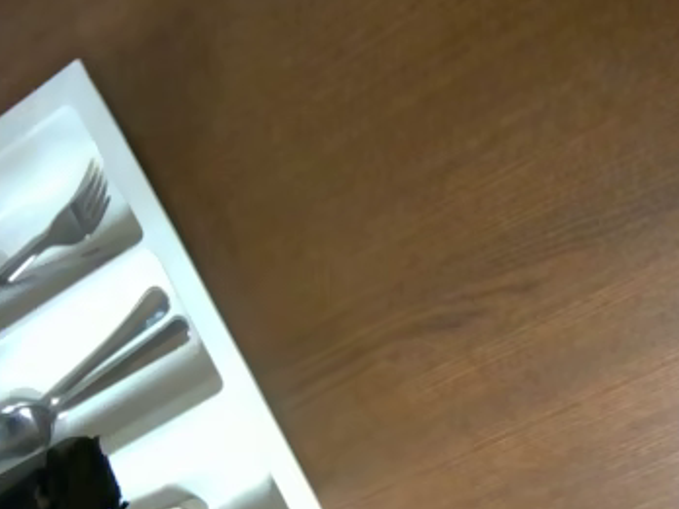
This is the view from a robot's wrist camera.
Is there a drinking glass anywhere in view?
No, there's no drinking glass in view.

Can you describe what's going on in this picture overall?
A white divided tray holding some metal cutlery sits at the left on a brown wood-grain surface. A fork lies in one compartment, and other shiny utensils lie in the next one. Something black pokes in at the bottom left, and the rest of the surface is bare.

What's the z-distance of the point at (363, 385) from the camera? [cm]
40.9 cm

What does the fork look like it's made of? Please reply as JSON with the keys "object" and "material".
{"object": "fork", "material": "metal"}

